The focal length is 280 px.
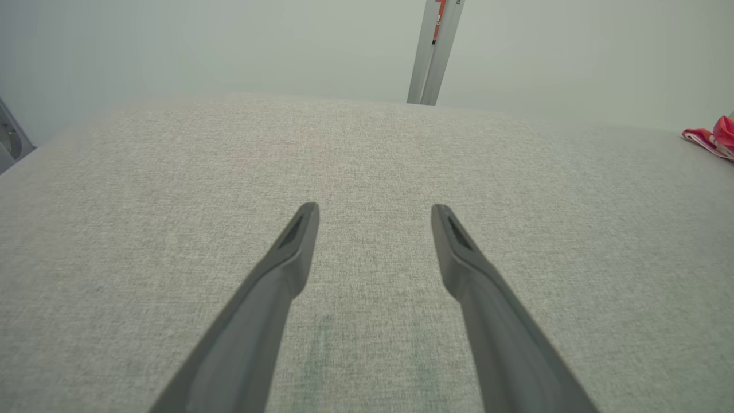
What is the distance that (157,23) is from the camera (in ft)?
1.771

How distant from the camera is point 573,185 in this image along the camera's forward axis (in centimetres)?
25.6

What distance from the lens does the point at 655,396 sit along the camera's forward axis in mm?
134

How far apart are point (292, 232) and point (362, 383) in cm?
8.8

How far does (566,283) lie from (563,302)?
0.015 m

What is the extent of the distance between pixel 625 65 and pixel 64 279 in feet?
3.412

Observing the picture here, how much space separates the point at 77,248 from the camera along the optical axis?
162 millimetres

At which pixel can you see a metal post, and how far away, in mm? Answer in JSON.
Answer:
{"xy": [432, 52], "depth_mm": 625}

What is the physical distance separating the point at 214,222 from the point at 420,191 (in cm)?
15.2

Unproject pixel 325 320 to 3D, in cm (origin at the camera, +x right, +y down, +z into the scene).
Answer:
(-2.1, 6.4, 14.5)

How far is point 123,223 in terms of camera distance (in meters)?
0.177

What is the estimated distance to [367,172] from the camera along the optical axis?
23.9 cm

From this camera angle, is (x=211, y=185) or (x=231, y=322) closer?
(x=231, y=322)

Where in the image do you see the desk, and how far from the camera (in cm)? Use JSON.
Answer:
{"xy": [171, 201], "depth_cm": 19.5}

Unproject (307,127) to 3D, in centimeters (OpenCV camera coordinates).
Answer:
(-6.1, -7.3, 28.9)

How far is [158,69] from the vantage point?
1.950ft

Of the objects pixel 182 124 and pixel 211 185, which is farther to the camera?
pixel 182 124

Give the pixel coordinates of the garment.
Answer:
(713, 137)

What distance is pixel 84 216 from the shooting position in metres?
0.181

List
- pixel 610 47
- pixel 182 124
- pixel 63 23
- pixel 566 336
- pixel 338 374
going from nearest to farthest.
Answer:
pixel 338 374 → pixel 566 336 → pixel 182 124 → pixel 63 23 → pixel 610 47
